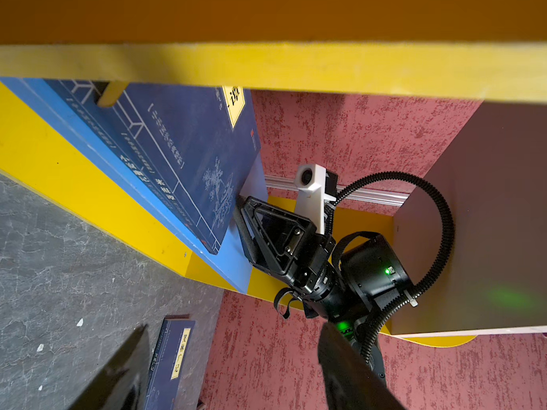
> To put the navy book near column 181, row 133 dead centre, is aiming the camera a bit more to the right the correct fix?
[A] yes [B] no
B
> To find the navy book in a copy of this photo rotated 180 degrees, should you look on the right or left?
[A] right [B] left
A
